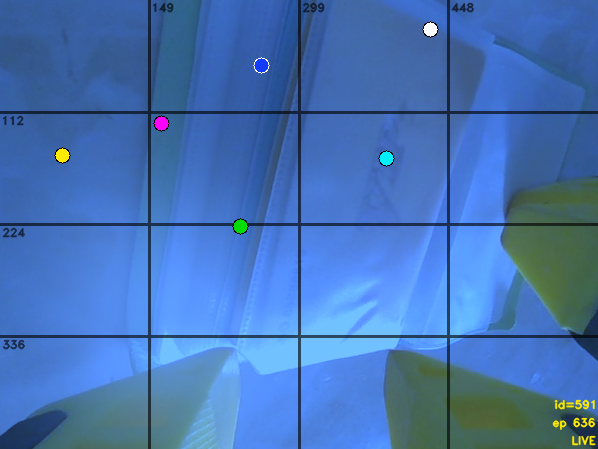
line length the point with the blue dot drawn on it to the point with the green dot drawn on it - 4 centimeters
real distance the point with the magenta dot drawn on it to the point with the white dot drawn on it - 7 centimeters
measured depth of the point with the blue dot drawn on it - 10 centimeters
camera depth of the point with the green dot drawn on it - 11 centimeters
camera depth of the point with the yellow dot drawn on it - 8 centimeters
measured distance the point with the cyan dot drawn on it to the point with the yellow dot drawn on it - 7 centimeters
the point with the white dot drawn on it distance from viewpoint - 10 centimeters
